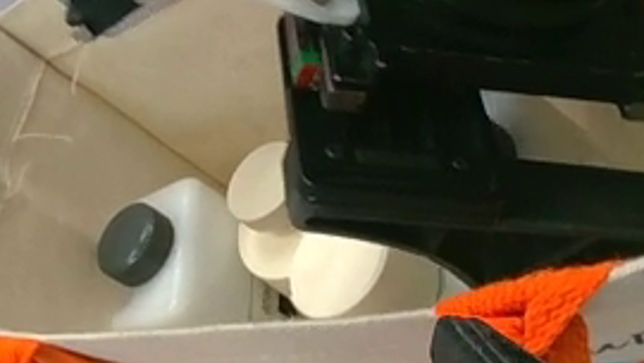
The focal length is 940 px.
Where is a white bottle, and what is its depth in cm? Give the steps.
Pixel: (168, 247)
Edge pixels: (108, 274), (236, 245)
Size in pixels = sqrt((236 - 108)**2 + (274 - 245)**2) = 131 px
True size ~ 6.0 cm
Distance = focal length * true size / size in pixels = 940 * 6.0 / 131 = 43.1 cm
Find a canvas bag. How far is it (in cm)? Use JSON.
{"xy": [67, 132], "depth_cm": 41.1}
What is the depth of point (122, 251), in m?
0.40
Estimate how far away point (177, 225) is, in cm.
41.1
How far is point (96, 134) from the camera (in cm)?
42.3
